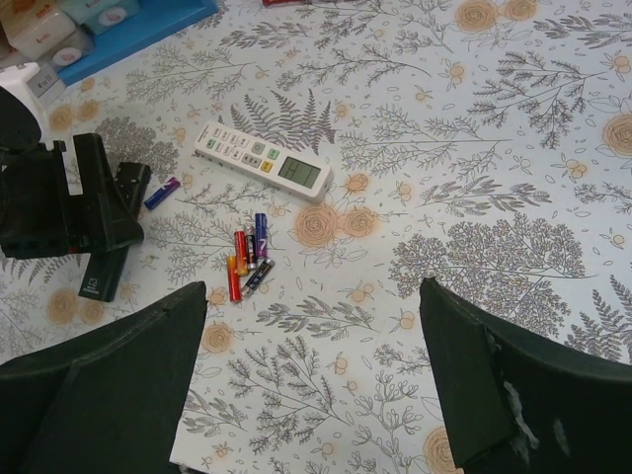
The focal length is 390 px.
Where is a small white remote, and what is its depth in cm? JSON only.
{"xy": [306, 178], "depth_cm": 36.3}
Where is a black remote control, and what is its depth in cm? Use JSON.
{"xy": [104, 271], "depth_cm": 39.3}
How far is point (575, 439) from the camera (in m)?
0.061
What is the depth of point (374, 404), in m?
0.321
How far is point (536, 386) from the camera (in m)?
0.071
